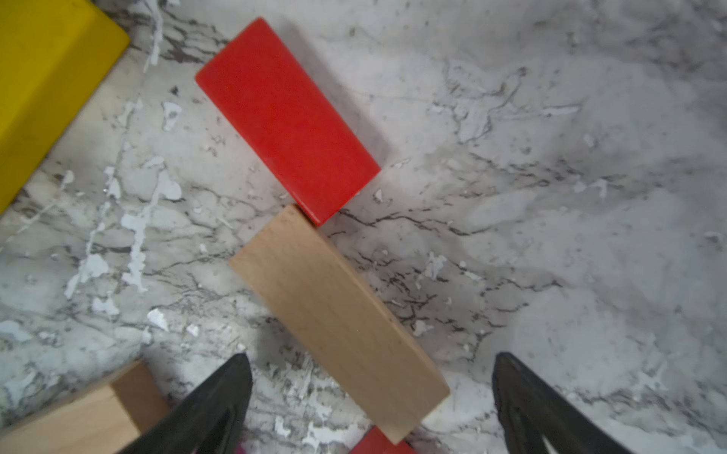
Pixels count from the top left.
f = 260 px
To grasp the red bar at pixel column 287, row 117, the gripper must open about 2.9cm.
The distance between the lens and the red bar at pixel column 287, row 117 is 8.4cm.
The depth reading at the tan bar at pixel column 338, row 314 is 8.9cm.
